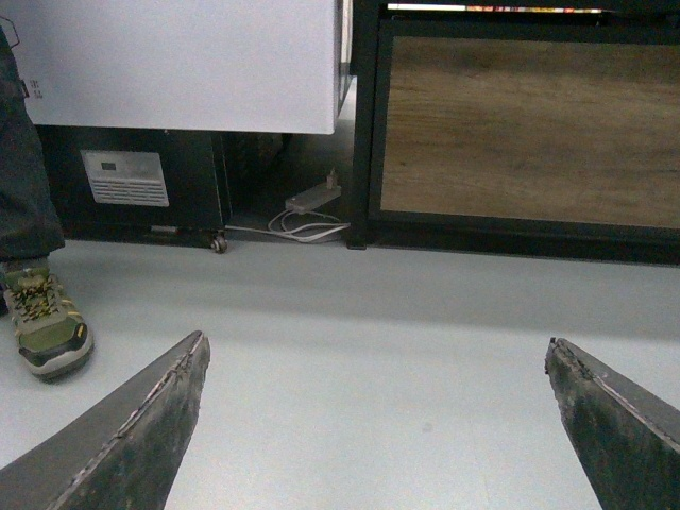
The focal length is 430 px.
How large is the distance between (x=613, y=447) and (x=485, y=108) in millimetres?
989

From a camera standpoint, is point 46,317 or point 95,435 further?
point 46,317

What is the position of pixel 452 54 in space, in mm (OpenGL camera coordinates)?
(240, 436, -898)

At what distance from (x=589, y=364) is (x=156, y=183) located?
3.645 feet

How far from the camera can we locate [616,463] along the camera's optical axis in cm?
7.8

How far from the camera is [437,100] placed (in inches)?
37.37

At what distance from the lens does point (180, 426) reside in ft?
0.281

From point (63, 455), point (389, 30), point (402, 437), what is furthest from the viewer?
point (389, 30)

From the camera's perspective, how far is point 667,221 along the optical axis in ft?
3.484

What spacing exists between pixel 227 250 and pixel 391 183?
464mm

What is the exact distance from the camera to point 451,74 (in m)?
0.919

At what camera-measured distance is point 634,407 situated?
0.074 metres

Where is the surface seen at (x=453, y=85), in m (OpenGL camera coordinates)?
(0.251, 0.383, -0.931)

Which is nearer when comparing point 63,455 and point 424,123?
point 63,455

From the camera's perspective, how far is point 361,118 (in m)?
0.983

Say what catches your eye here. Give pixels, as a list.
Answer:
- power strip (311, 197)

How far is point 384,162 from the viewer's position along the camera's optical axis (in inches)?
40.75

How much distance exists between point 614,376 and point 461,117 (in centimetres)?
97.4
